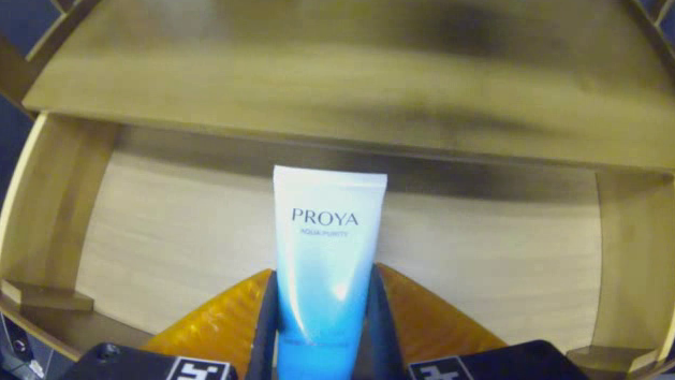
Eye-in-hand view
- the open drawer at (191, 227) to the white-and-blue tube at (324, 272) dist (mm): 193
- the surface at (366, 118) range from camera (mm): 170
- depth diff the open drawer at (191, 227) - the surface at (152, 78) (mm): 89
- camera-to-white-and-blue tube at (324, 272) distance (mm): 128
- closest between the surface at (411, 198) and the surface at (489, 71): surface at (489, 71)
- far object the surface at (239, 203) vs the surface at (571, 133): surface at (239, 203)
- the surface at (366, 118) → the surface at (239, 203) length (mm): 162
